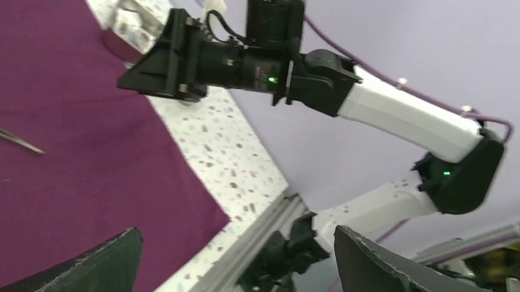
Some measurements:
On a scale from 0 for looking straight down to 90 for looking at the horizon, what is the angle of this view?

63 deg.

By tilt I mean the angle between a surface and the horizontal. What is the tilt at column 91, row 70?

0 deg.

